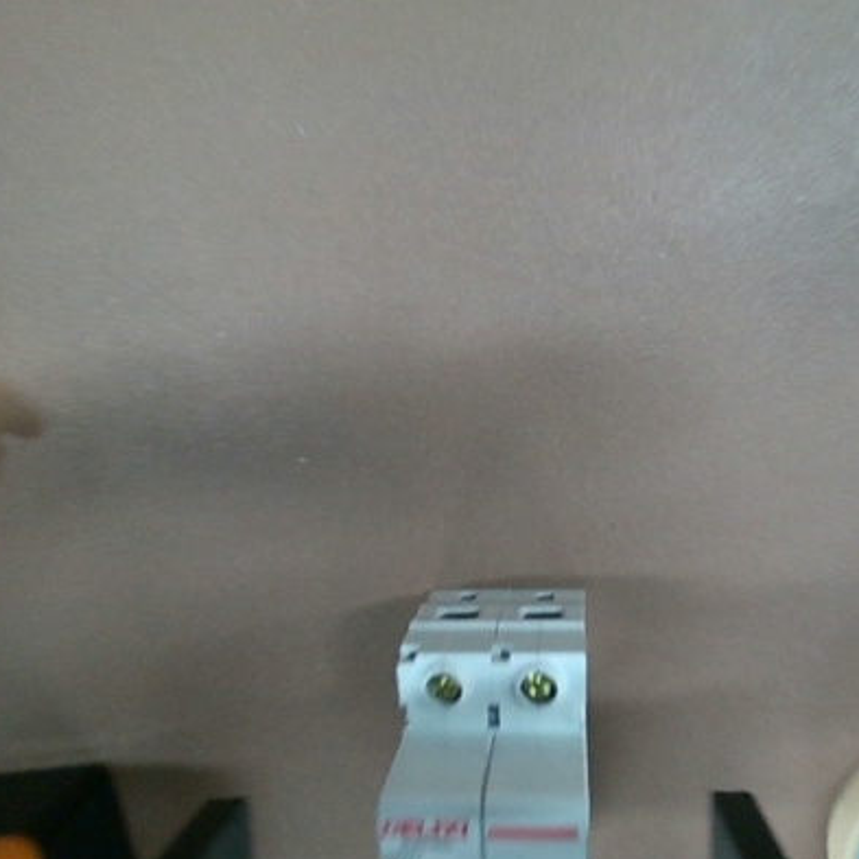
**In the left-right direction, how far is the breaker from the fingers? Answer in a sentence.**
It comes to 0.3 cm to the right.

